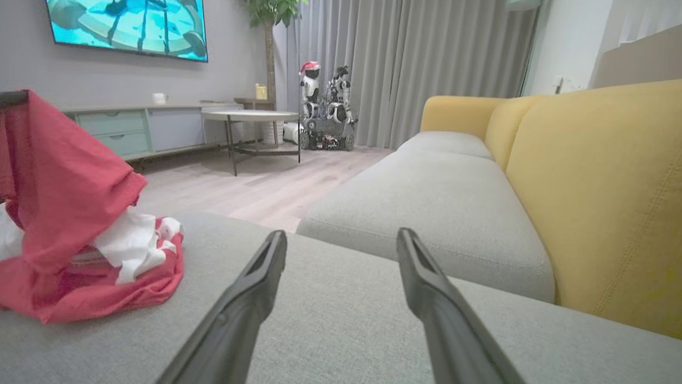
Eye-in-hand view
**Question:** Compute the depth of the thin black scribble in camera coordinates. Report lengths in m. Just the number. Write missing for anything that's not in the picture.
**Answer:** missing

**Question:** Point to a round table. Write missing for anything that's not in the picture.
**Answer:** (249, 114)

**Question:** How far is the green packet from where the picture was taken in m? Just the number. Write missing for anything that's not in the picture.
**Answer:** missing

